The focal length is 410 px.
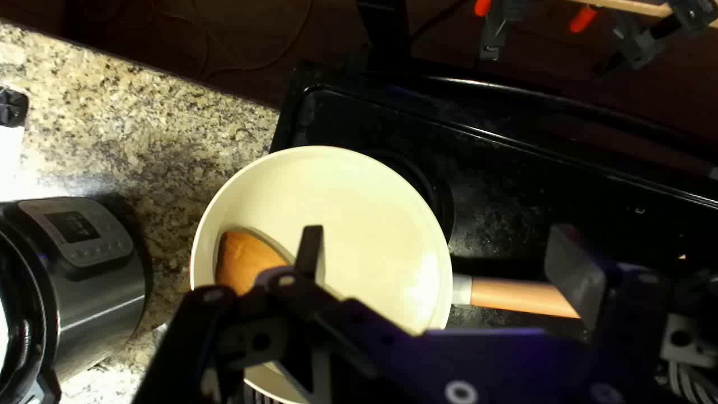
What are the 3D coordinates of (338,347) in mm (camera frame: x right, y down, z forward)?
(-4, 30, 86)

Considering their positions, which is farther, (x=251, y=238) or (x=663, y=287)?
(x=251, y=238)

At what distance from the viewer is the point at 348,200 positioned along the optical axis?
1.551 feet

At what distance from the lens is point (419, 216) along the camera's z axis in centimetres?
44.1

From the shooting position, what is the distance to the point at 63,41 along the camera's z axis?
60.9cm

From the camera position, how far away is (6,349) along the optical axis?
0.39m

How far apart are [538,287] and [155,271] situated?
0.51 metres

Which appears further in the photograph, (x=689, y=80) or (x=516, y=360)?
(x=689, y=80)

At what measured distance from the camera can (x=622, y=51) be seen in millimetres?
489

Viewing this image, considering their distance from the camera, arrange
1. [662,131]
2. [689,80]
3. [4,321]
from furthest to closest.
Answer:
1. [689,80]
2. [662,131]
3. [4,321]

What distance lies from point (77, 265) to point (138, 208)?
0.501ft

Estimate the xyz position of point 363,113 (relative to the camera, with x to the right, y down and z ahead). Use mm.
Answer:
(6, -106, 494)

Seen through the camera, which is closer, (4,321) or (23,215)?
(4,321)

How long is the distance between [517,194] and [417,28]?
106.1 cm

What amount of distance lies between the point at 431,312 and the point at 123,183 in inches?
18.34

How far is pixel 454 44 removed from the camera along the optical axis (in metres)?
1.34

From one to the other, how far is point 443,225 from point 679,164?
0.930 ft

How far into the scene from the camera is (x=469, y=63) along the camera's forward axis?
134.0 centimetres

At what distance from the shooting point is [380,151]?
1.614ft

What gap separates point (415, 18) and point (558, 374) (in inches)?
56.60

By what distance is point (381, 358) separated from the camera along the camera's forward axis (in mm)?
80

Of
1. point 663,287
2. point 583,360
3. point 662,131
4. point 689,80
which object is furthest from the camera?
point 689,80

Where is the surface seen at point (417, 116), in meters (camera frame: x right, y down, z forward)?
(0.069, -0.100, 0.483)
